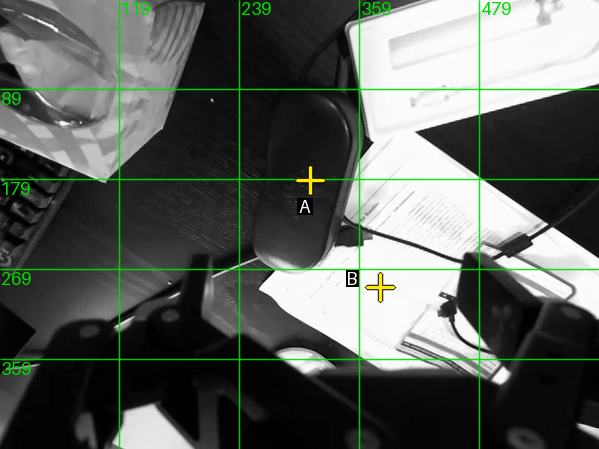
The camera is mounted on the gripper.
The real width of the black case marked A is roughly 2.8 inches.
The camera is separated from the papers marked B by 18.7 inches.
